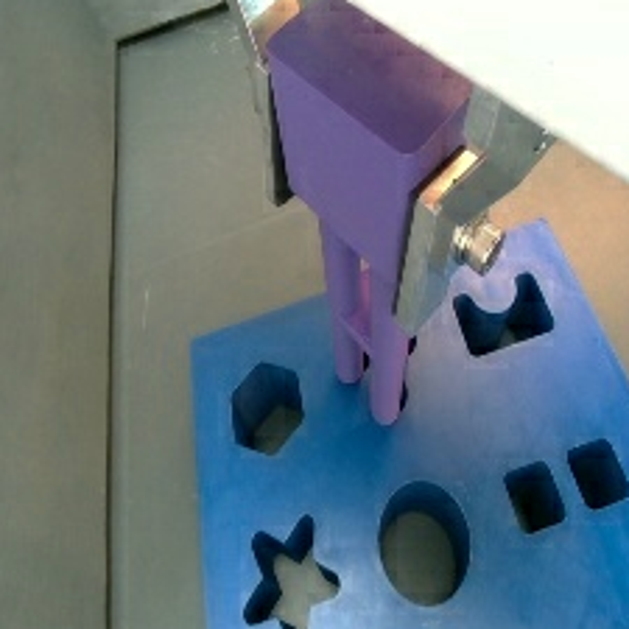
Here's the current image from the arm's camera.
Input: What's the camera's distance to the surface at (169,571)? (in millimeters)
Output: 263mm
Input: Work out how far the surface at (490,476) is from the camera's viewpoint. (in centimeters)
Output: 21.3cm
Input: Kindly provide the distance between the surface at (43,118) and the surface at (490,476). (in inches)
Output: 15.8in
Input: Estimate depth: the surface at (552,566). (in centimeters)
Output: 19.3cm
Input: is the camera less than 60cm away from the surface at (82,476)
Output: Yes
